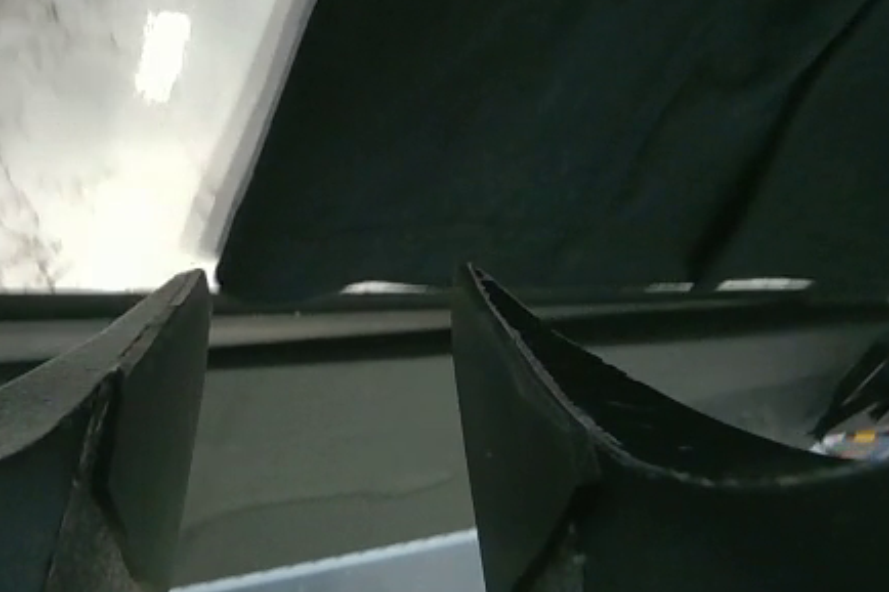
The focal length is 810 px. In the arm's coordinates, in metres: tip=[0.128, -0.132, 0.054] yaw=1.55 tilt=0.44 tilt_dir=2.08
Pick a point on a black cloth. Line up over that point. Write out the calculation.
Black cloth: at (642, 25)
Spot straight below the gripper: (244, 147)
Error right in the image: about 0.105 m
Error up in the image: about 0.014 m
Image right, in the arm's axes = (cos(yaw), sin(yaw)) = (cos(1.55), sin(1.55)) = (0.021, 1.000)
Image up, in the arm's axes = (-sin(yaw), cos(yaw)) = (-1.000, 0.021)
Move = error right * image right + error up * image up = 0.105 * (0.021, 1.000) + 0.014 * (-1.000, 0.021) = (-0.012, 0.105) m
Target = tip + move = (0.128, -0.132) + (-0.012, 0.105) = (0.116, -0.027) m
Distance to move = sqrt((-0.012)^2 + 0.105^2) = 0.106 m
Lined up before moving (within 0.02 m)? 0.106 >= 0.02, so no
